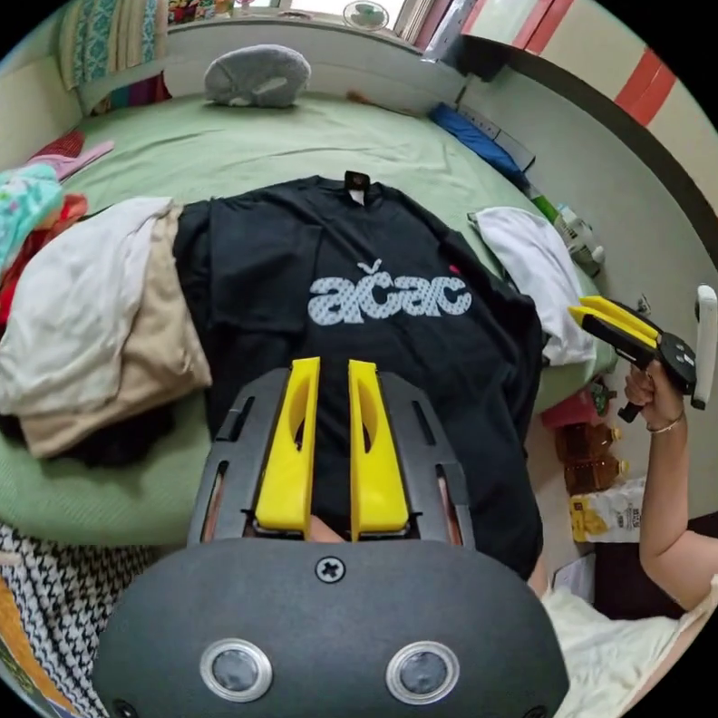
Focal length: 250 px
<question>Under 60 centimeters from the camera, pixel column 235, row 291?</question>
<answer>yep</answer>
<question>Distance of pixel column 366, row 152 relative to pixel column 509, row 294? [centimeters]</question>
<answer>64.0 centimeters</answer>
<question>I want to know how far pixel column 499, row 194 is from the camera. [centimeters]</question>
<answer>88.5 centimeters</answer>
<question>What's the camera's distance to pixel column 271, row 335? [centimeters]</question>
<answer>32.1 centimeters</answer>
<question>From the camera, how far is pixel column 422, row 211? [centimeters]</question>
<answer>55.3 centimeters</answer>
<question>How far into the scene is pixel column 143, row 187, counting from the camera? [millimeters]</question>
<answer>379 millimeters</answer>
